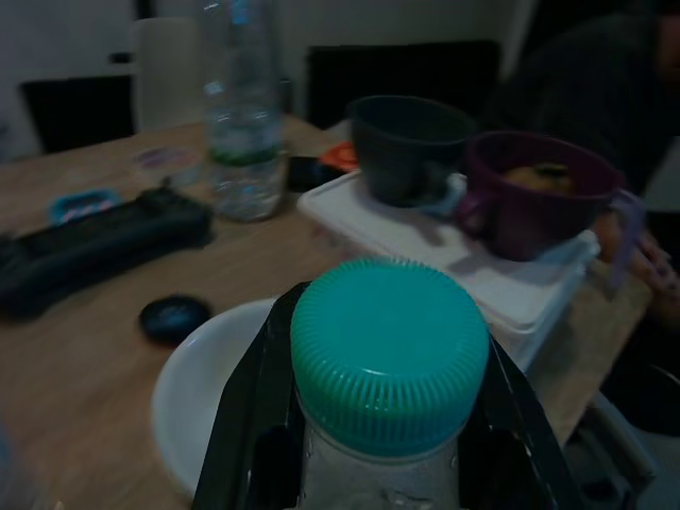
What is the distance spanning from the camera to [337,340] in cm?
6.1

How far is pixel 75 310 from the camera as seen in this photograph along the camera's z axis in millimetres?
403

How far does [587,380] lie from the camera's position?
0.40m

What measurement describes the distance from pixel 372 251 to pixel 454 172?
10.4 cm

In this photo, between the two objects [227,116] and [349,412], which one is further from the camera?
[227,116]

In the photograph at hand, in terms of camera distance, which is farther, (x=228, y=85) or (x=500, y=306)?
(x=228, y=85)

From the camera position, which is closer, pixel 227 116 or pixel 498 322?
pixel 498 322

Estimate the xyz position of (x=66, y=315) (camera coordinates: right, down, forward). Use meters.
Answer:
(-0.257, 0.057, 0.399)

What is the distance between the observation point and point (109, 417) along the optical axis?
31.9 centimetres

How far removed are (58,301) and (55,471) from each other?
180 millimetres

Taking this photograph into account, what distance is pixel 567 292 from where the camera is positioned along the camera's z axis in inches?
14.15

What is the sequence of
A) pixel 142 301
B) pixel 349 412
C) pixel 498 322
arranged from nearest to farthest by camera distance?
1. pixel 349 412
2. pixel 498 322
3. pixel 142 301

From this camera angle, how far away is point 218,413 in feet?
0.21

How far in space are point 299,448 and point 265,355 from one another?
1.5 centimetres

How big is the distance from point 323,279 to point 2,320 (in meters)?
0.44

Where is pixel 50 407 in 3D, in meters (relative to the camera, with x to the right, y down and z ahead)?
(-0.220, 0.115, 0.323)

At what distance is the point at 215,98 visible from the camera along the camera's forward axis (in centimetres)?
45.5

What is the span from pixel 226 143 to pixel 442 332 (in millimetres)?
464

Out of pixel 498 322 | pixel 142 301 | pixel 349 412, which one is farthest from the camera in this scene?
pixel 142 301

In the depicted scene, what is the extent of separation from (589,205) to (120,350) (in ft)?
1.28

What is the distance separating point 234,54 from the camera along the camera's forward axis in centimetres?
43.0

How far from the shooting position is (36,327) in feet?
1.26

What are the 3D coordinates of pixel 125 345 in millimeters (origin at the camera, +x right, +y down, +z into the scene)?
(-189, 80, 374)
